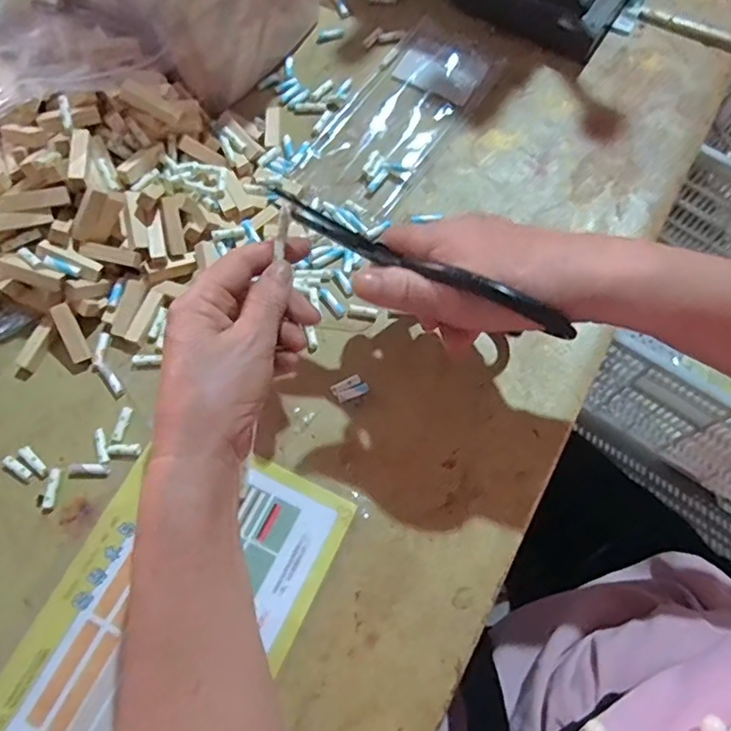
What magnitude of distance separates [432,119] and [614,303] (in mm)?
272

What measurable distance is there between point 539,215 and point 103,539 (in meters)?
0.381

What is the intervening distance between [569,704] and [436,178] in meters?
0.372

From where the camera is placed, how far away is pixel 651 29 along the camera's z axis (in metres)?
0.507

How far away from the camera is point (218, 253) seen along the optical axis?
0.414m

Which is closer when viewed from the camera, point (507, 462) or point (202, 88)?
point (507, 462)

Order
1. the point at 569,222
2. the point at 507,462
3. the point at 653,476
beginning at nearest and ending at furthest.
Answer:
the point at 507,462 < the point at 569,222 < the point at 653,476

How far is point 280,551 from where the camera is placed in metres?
0.351

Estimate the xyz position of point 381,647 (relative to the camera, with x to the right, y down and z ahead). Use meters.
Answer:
(0.009, 0.163, 0.334)

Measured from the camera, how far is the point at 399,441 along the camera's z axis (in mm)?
376

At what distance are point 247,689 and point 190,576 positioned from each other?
63mm

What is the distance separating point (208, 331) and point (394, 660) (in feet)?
0.703

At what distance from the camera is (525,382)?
391mm

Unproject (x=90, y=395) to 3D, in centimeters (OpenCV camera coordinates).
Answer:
(-18.6, 2.0, 38.9)

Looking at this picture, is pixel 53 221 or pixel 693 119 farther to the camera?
pixel 693 119

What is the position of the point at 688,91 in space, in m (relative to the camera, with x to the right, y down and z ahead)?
(0.267, -0.227, 0.476)

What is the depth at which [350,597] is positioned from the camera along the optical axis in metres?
0.342

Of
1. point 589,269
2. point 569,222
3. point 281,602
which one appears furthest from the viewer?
point 569,222

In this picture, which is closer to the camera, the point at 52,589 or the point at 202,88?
the point at 52,589

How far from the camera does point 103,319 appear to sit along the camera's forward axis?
400mm

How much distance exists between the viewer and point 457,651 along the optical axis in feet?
1.087

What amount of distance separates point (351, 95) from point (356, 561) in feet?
1.203

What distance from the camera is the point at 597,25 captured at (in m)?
0.484
